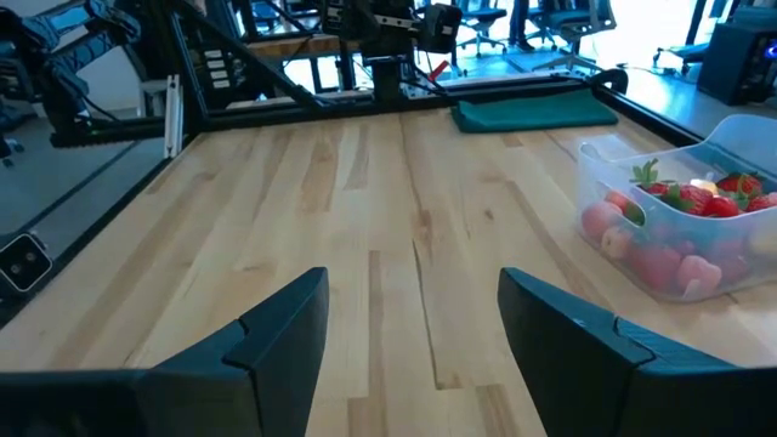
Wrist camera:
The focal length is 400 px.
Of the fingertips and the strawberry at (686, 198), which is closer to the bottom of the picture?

the fingertips

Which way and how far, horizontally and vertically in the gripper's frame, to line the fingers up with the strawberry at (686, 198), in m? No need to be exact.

right: 0.22 m, then down: 0.04 m

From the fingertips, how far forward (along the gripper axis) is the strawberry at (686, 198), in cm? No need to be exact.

20 cm

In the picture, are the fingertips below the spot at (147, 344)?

no

